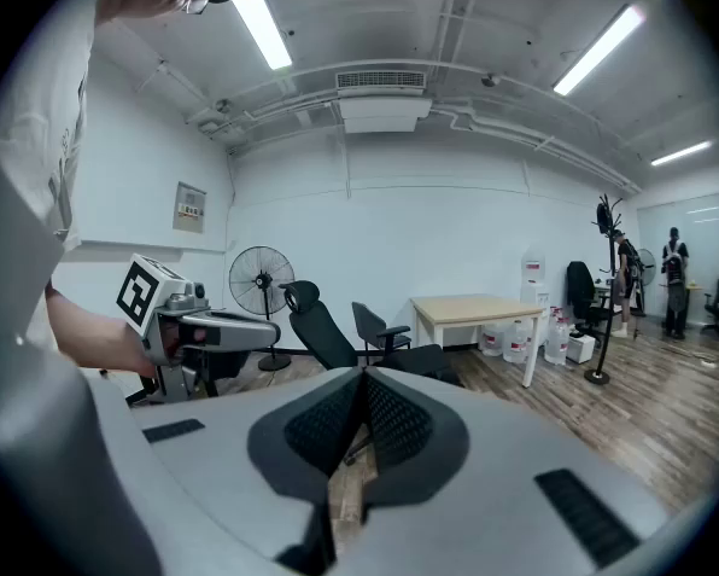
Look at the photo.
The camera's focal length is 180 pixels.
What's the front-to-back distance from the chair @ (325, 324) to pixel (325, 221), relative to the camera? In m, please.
1.14
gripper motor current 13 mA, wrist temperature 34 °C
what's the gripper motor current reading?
The gripper motor current is 13 mA.
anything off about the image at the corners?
Yes, the corners go dark and the view is strongly curved, like a fisheye lens.
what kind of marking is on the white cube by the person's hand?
It has a black and white square fiducial-style marker on it.
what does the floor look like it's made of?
It looks like wood or wood-effect planks.
